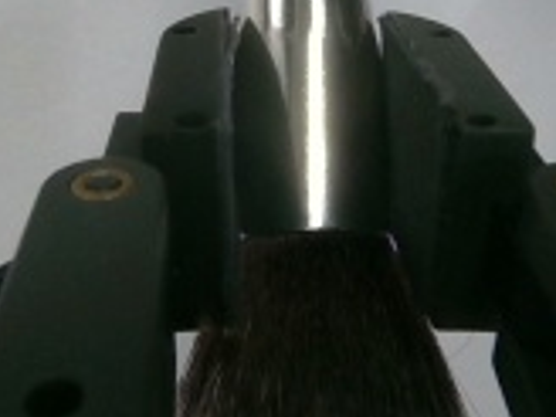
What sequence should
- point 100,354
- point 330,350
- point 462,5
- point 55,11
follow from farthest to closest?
point 462,5
point 55,11
point 330,350
point 100,354

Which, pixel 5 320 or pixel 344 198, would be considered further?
pixel 344 198

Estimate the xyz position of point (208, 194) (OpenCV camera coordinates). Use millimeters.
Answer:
(-7, -2, 79)

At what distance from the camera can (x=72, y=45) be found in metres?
0.17

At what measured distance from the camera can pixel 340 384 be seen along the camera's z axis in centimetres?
7.7

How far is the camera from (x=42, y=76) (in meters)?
0.16

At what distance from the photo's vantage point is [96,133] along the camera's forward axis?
0.16m

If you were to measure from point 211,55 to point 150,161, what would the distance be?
22mm

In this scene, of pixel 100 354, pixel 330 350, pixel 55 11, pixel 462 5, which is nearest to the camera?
pixel 100 354

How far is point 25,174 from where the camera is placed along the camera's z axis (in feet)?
0.52

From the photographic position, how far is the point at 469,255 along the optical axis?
0.08 meters

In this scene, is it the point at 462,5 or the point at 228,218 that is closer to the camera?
the point at 228,218

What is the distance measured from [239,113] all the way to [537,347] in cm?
4.6

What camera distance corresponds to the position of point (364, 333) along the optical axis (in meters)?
0.08

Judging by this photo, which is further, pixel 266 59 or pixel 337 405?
pixel 266 59

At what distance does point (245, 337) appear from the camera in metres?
0.08

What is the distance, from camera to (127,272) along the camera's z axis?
6.4 cm

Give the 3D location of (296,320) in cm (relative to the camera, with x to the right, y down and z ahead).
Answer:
(0.2, 1.2, 8.0)

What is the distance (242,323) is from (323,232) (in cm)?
1.5

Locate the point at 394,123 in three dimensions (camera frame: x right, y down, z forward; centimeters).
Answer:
(1.5, -1.1, 9.5)

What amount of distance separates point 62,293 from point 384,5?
140 millimetres

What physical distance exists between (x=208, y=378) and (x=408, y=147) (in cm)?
3.6

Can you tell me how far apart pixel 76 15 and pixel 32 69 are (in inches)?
0.65
